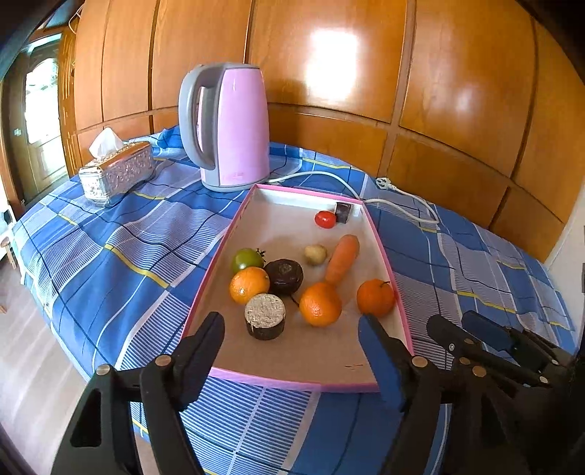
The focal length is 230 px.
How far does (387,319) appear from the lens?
211mm

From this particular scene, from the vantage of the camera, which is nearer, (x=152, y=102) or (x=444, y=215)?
(x=444, y=215)

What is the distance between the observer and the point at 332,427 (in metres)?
0.13

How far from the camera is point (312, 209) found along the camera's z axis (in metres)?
0.37

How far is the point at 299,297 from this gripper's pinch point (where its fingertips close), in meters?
0.10

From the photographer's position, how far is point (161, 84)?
0.48 metres

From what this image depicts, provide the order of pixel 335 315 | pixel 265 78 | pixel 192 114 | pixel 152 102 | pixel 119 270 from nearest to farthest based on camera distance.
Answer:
pixel 335 315
pixel 119 270
pixel 192 114
pixel 265 78
pixel 152 102

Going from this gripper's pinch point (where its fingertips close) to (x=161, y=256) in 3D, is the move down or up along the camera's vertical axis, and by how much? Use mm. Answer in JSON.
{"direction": "up", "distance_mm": 33}

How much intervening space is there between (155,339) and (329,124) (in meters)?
0.55

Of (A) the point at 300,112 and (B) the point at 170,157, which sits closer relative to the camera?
(A) the point at 300,112

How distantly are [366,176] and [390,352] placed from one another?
486mm

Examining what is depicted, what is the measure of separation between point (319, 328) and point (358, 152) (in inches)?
18.08

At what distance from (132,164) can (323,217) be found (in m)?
0.43

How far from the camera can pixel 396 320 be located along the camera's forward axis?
0.20 metres

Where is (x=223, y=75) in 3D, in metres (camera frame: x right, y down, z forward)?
(-0.107, -0.289, 0.263)

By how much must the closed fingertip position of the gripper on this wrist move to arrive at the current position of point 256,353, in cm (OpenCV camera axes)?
(-2.8, 4.9, 4.6)

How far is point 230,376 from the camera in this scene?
140 millimetres

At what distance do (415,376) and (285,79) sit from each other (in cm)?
60.2

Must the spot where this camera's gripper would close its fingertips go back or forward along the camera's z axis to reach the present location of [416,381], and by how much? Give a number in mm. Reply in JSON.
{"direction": "back", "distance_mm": 69}

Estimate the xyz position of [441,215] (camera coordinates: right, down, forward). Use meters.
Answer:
(0.363, -0.094, 0.445)

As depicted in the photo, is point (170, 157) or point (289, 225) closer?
point (289, 225)

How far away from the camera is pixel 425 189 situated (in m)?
0.49

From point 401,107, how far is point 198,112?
1.438 feet

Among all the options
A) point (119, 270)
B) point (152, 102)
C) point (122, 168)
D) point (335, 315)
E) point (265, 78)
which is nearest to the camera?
point (335, 315)

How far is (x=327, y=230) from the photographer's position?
0.33 metres

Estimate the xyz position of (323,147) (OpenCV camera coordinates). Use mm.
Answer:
(82, -271, 516)

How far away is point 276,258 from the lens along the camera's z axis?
0.888 ft
